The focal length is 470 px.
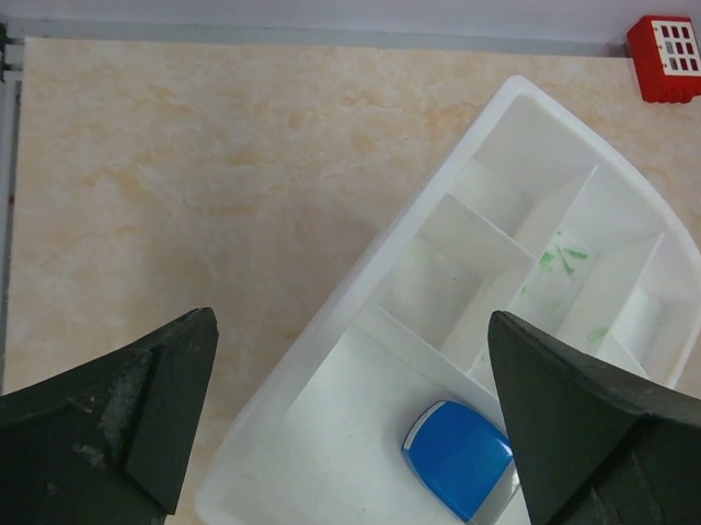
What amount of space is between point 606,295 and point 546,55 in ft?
1.404

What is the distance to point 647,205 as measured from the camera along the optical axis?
0.752ft

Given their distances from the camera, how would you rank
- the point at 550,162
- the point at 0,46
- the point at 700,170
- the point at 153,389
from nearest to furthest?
the point at 153,389, the point at 550,162, the point at 0,46, the point at 700,170

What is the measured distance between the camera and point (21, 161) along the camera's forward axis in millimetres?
433

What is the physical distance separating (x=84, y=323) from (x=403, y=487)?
321mm

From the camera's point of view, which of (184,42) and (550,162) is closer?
(550,162)

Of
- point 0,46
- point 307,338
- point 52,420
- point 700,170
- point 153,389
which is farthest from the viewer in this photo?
point 700,170

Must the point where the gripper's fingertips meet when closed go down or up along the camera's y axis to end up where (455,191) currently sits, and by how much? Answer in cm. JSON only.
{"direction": "up", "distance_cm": 5.8}

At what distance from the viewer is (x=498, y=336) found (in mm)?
139

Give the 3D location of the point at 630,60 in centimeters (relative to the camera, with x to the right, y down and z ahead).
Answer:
(35.0, -25.3, 58.8)

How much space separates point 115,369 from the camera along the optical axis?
9.4cm

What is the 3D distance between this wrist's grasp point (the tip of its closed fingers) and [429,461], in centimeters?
10.7

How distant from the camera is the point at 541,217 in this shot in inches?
9.74

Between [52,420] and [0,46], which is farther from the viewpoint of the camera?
[0,46]

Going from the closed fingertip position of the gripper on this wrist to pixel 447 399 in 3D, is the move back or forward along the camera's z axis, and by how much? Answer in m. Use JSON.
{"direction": "forward", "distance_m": 0.088}

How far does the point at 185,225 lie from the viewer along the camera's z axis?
1.463 feet

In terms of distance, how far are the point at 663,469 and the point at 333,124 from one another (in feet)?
1.538

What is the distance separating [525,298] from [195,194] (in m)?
0.323

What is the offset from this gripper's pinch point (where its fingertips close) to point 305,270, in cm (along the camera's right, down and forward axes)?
(-4.3, -1.1, 30.7)

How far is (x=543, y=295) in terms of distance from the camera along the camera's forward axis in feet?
0.877

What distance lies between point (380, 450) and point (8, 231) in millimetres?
402

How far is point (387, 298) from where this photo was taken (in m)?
0.247

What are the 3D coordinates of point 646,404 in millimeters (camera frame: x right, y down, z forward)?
(48, 23, 77)

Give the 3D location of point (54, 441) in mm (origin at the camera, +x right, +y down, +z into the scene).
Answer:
(-44, 27, 69)

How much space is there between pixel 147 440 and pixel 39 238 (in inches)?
15.82

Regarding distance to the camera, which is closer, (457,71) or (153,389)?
(153,389)

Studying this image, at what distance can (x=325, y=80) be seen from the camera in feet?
1.662
